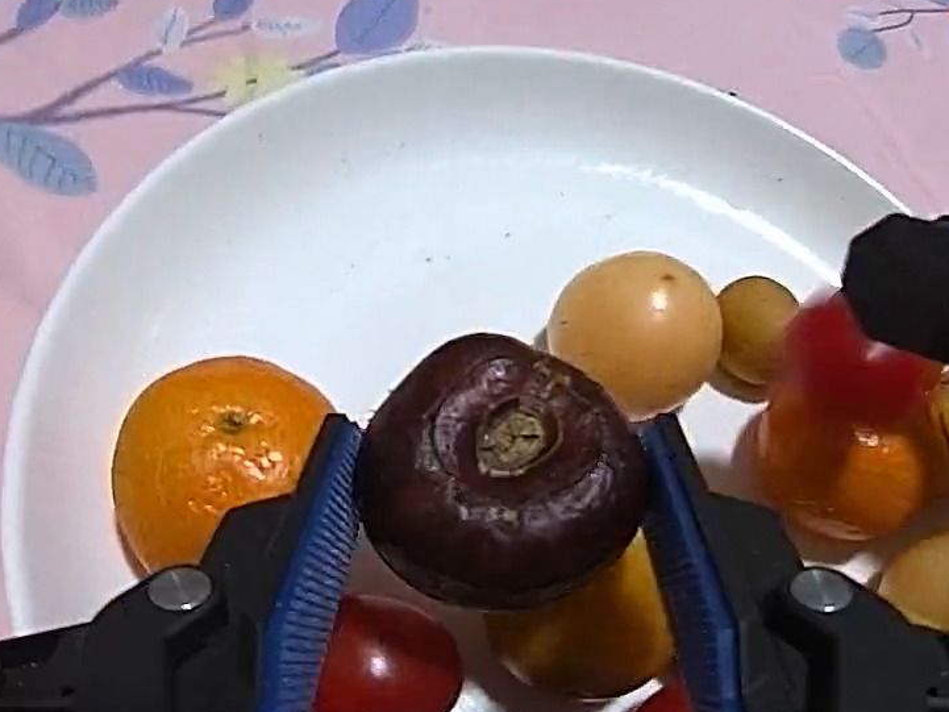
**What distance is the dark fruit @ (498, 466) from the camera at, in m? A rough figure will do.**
0.11 m

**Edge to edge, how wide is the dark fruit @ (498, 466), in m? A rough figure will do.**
0.04 m

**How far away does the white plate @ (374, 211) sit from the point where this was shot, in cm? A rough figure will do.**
22 cm

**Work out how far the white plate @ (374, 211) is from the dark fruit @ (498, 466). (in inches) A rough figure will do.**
5 in

